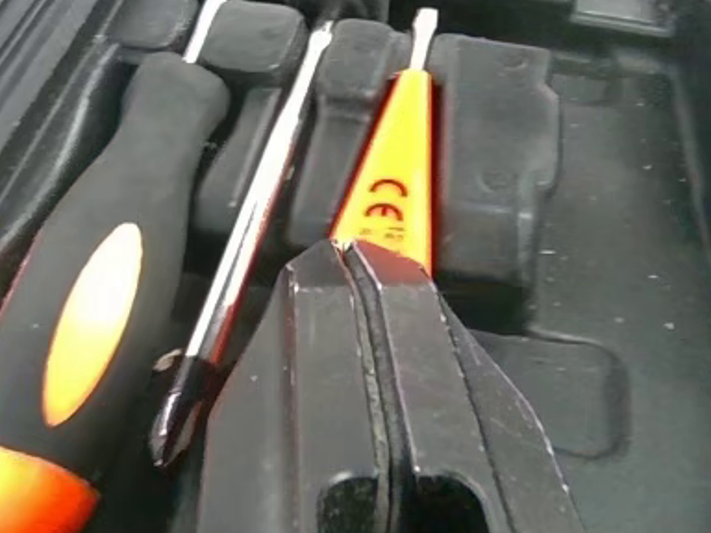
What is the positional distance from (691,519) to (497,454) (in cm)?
5.9

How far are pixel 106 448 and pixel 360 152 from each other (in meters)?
0.062

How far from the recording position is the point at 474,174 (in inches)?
4.66

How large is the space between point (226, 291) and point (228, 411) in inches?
1.17

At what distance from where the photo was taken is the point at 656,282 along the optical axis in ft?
0.426

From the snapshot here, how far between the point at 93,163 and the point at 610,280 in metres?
0.089

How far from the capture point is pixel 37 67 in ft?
0.393

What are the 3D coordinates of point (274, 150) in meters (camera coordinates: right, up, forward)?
(-0.014, 0.019, 0.122)

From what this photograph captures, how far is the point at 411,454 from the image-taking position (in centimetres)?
6.2

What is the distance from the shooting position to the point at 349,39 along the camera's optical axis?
13.4 cm

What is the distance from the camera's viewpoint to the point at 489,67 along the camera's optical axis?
13.2 cm

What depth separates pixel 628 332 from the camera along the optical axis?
0.125 meters

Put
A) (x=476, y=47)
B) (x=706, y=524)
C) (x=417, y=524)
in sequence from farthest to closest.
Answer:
(x=476, y=47) → (x=706, y=524) → (x=417, y=524)

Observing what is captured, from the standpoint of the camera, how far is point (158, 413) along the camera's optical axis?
96 mm

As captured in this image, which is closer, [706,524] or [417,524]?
[417,524]

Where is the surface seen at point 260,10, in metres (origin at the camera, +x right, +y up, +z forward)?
(-0.018, 0.049, 0.138)

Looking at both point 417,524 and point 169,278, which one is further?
point 169,278

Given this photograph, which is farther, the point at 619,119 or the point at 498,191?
the point at 619,119

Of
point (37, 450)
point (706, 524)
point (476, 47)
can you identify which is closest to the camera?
point (37, 450)

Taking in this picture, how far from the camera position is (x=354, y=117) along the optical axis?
127mm

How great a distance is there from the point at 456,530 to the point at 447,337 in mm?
32

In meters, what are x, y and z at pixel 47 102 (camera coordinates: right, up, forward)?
(-0.052, 0.028, 0.119)

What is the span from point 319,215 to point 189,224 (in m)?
0.021
